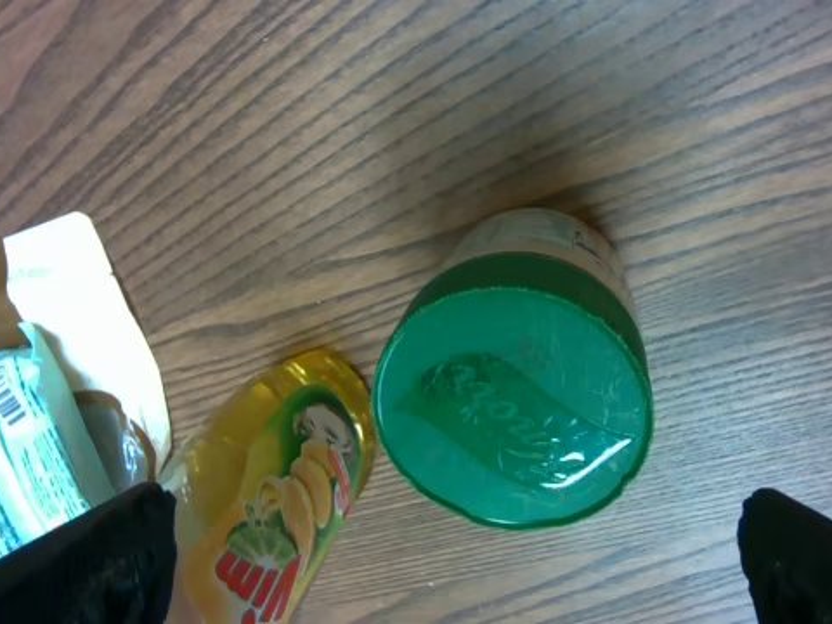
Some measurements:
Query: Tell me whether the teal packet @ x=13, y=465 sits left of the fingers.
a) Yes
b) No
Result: a
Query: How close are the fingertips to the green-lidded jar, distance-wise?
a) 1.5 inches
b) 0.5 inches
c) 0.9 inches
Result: a
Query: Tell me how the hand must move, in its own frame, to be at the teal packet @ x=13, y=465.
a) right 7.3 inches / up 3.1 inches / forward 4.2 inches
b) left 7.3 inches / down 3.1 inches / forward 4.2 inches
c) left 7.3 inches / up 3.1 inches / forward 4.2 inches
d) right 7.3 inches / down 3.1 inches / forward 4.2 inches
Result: b
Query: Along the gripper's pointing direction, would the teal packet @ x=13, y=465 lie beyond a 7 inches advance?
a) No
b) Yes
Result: a
